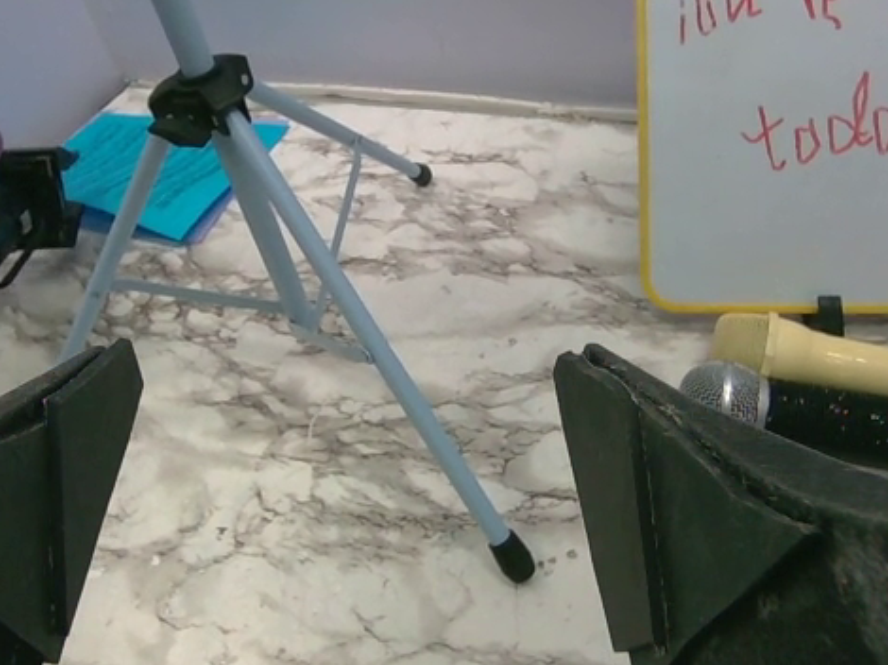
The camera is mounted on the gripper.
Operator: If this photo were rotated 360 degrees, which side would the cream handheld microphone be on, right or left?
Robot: right
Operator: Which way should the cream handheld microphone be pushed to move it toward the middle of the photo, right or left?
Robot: left
